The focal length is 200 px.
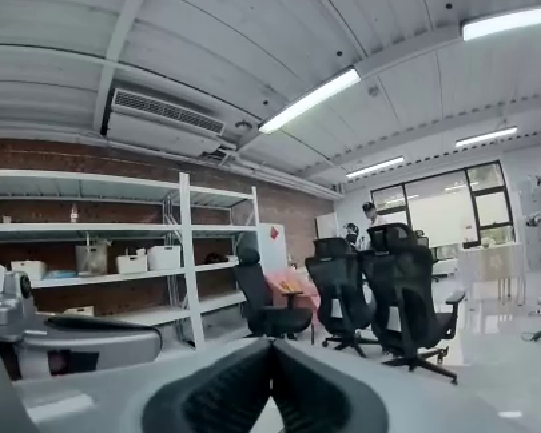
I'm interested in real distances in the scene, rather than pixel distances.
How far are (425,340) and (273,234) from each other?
89.29 inches

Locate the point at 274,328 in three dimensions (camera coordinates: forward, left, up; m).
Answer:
(1.567, -0.034, -0.955)

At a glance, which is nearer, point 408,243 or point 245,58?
point 408,243

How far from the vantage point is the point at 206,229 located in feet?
7.045

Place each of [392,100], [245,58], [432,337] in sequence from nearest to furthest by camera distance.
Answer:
1. [432,337]
2. [245,58]
3. [392,100]

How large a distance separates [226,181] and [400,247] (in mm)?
2857

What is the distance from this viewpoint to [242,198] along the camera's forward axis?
2.657m

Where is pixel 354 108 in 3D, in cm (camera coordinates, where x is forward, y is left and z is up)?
(262.6, -118.4, 155.7)

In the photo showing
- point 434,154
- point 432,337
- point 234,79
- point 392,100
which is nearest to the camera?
point 432,337

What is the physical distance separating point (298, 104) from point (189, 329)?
2.868m

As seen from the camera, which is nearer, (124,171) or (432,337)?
(432,337)

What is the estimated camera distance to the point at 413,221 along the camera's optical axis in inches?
153.33

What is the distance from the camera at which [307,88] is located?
2.237 metres

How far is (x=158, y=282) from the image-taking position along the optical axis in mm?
2178

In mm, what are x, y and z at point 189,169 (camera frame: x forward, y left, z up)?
(2873, 1202, 719)

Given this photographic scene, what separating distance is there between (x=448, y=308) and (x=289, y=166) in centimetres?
392.2

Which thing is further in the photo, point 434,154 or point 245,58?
point 434,154

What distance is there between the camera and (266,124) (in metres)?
2.239

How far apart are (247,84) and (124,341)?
2557 millimetres

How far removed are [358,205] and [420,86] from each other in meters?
3.231

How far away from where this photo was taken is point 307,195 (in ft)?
16.827

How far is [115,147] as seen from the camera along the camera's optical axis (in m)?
2.099

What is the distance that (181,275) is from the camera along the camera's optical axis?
236.8cm
